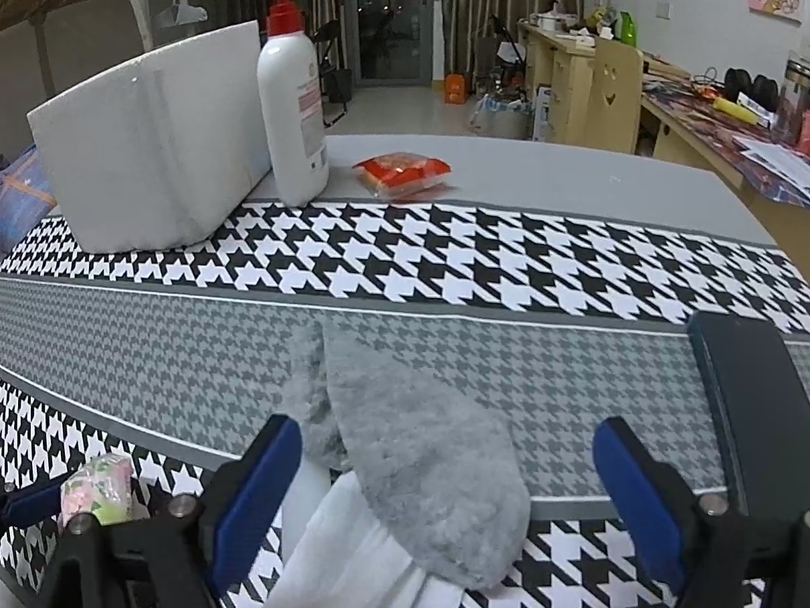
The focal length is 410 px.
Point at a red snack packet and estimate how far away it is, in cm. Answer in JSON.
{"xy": [391, 176], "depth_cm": 32.5}
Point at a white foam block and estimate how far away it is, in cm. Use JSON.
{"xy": [153, 148], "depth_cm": 21.7}
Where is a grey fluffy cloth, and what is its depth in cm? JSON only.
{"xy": [432, 460], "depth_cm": 15.9}
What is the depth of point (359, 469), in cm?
14.4
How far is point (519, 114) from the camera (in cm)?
223.6
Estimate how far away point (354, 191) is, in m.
0.348
